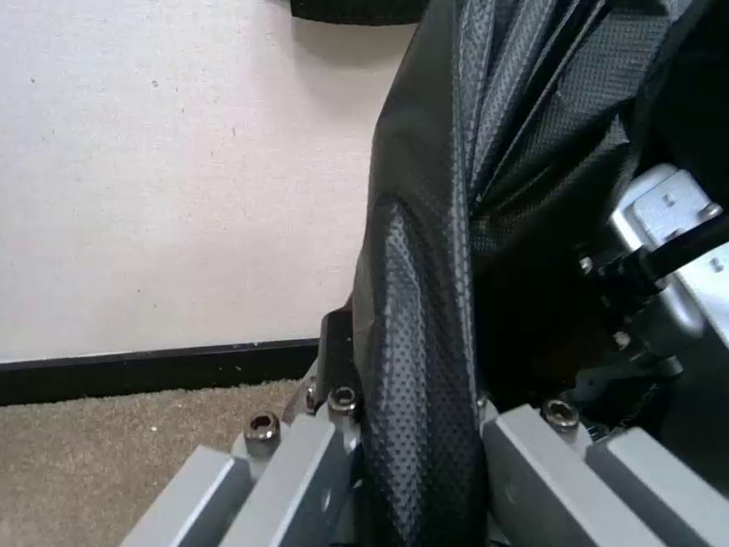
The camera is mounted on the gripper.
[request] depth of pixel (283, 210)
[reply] The z-distance from the camera to pixel (283, 210) is 52.4cm.
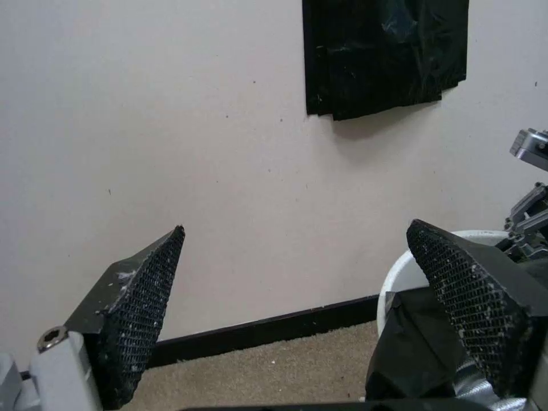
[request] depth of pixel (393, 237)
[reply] The z-distance from the camera to pixel (393, 237) is 64.6cm.
